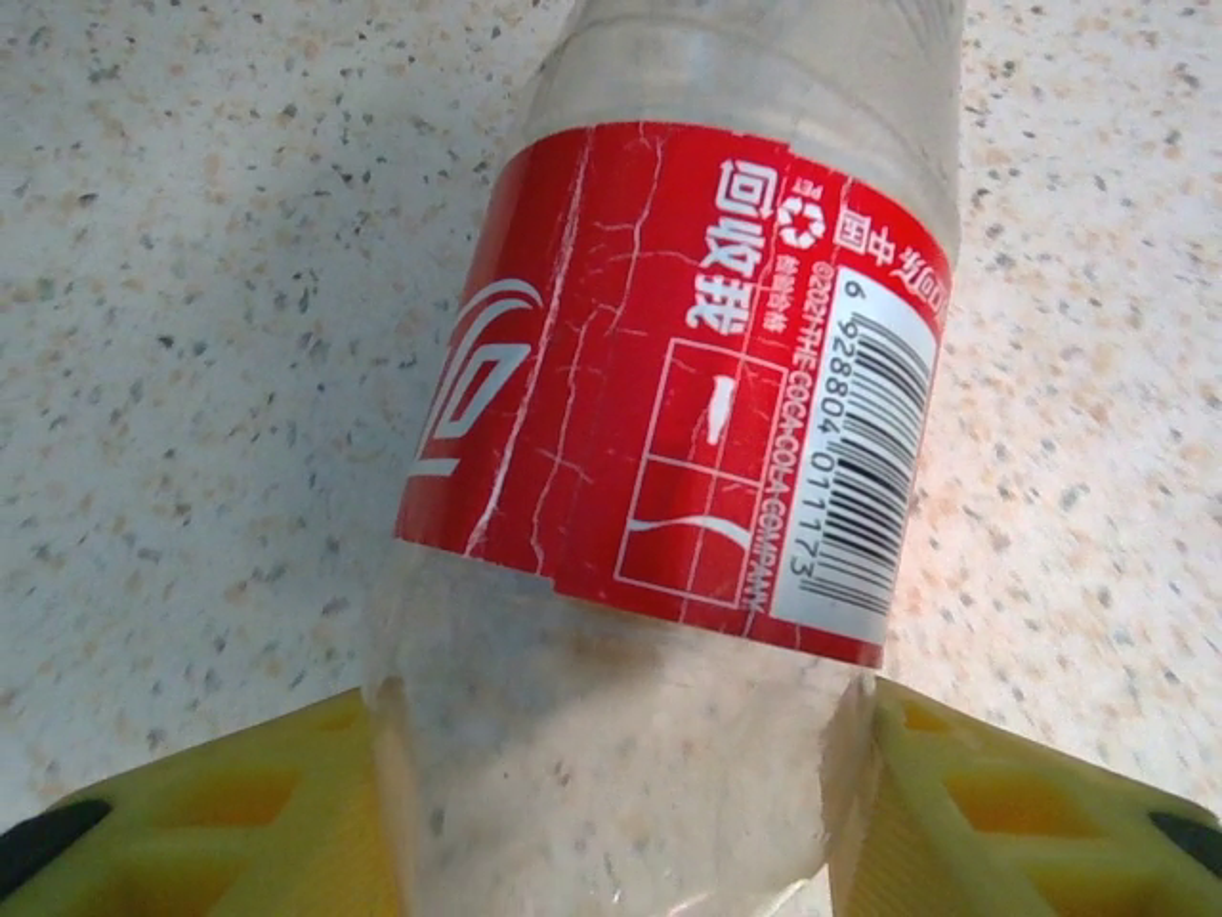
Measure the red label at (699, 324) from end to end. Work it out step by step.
Real size ~ 4.7 cm
Endpoints: (633, 611), (743, 136)
Apparent size = sqrt((743 - 633)**2 + (611 - 136)**2) = 488 px
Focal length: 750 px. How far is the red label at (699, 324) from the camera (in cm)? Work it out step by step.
Depth = focal length * real size / apparent size = 750 * 4.7 / 488 = 7.2 cm
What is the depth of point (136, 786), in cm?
6.6
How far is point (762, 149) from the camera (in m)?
0.072
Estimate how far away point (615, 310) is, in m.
0.070
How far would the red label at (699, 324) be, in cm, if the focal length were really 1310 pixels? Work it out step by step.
Depth = focal length * real size / apparent size = 1310 * 4.7 / 488 = 12.6 cm
